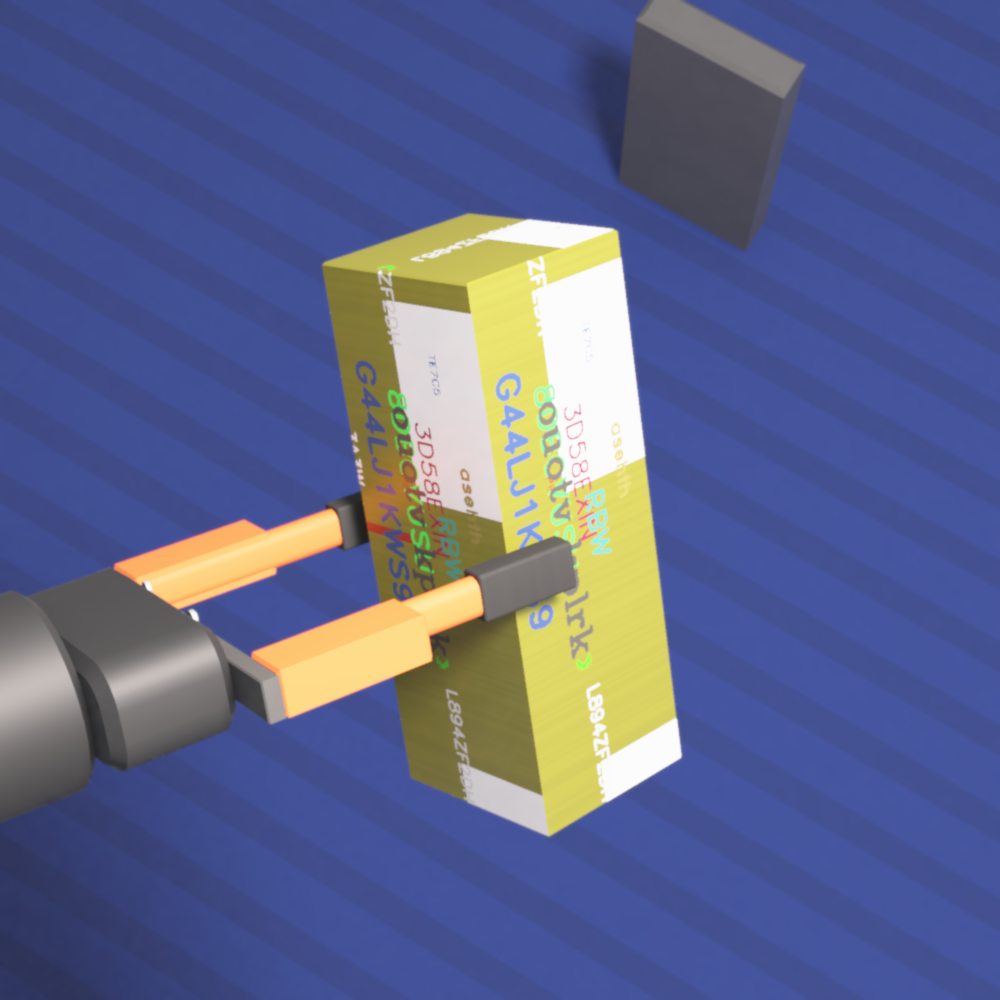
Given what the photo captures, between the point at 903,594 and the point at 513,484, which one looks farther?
the point at 903,594

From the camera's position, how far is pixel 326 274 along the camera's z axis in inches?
26.42

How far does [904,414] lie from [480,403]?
110.9 cm

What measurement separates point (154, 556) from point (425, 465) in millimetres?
99

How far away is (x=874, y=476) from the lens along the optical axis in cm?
167.3

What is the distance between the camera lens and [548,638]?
0.669 m

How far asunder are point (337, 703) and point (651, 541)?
37.50 inches

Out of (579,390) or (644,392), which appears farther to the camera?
(644,392)

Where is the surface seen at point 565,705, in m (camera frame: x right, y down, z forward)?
(0.022, 0.068, 0.680)

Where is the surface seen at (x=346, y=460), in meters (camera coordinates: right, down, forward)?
(-0.125, -0.032, 1.681)

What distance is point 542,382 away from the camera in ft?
2.124

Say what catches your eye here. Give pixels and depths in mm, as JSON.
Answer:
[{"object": "box", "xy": [497, 469], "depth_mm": 641}]

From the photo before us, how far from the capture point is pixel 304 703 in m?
0.598

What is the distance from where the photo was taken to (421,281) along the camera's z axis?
635mm

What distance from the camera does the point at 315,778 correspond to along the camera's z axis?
5.251 feet

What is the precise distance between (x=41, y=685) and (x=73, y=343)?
1.165m

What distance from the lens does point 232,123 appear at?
5.832 feet

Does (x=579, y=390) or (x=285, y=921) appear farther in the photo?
(x=285, y=921)
